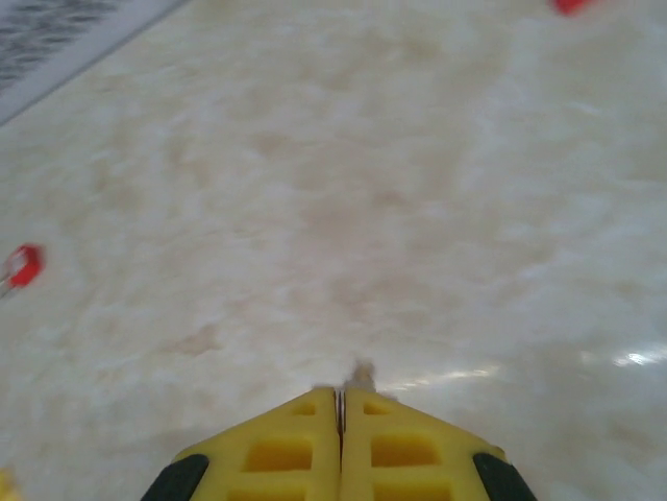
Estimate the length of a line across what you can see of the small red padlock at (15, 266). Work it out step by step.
True size: about 4.2 cm
Opposite edges: (8, 259), (30, 281)
Size in pixels = sqrt((30 - 8)^2 + (281 - 259)^2) = 31 px
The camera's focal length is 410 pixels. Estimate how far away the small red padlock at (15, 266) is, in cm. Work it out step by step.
Distance from the camera = focal length * true size / size in pixels = 410 * 4.2 / 31 = 55.5 cm
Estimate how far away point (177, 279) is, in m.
0.418
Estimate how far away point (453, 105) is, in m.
0.320
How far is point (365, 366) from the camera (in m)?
0.309
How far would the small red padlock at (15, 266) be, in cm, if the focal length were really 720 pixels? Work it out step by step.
Distance from the camera = focal length * true size / size in pixels = 720 * 4.2 / 31 = 97.5 cm
